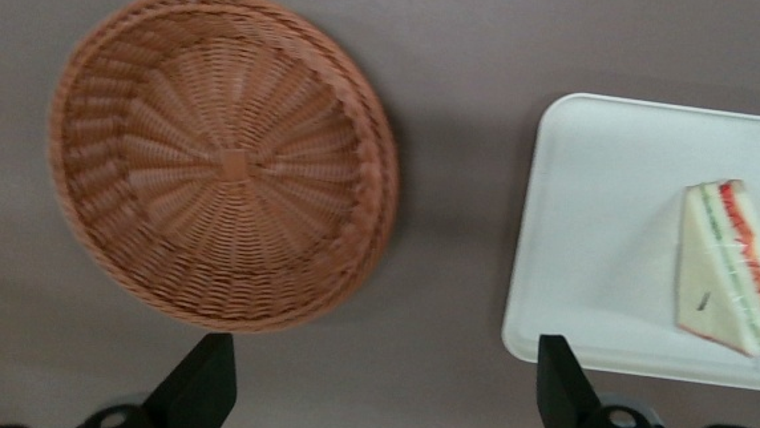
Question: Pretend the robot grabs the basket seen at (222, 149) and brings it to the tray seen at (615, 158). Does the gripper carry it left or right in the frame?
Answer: Right

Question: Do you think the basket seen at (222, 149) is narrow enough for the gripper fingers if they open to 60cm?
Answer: Yep

